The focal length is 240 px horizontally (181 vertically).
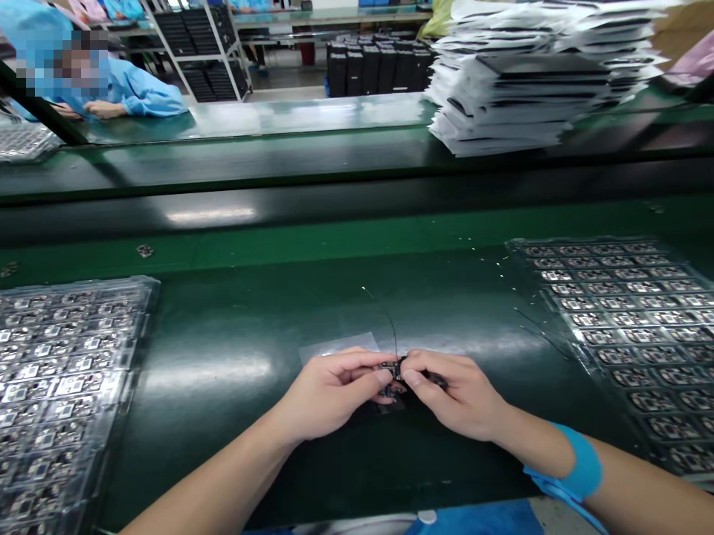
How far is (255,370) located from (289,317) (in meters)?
0.099

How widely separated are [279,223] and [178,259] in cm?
21.4

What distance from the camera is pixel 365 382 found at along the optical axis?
220mm

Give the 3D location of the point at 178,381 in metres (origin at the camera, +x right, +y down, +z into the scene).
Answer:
(-0.232, 0.197, 0.280)

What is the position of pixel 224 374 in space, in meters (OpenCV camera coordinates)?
(-0.174, 0.186, 0.290)

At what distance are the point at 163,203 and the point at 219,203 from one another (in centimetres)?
13.1

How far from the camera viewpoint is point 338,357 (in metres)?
0.231

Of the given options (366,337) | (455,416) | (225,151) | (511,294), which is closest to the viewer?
(455,416)

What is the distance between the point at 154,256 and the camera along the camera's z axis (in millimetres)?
404

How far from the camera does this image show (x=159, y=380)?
27.8cm

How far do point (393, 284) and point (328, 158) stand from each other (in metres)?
0.580

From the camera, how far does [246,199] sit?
21.10 inches

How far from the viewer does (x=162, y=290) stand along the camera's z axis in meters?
0.361

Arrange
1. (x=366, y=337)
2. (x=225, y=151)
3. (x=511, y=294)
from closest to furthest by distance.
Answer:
(x=366, y=337) < (x=511, y=294) < (x=225, y=151)

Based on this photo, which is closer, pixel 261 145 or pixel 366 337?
pixel 366 337

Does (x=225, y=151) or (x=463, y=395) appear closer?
(x=463, y=395)

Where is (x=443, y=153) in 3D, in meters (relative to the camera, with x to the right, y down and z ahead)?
(0.270, -0.481, 0.798)

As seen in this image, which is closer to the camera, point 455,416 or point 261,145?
point 455,416

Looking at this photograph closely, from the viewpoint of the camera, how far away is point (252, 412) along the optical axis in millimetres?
270

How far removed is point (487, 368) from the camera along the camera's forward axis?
0.327 m

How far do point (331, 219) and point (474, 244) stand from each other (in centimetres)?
28.6

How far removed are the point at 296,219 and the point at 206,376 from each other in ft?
1.313

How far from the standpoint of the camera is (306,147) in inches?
27.87
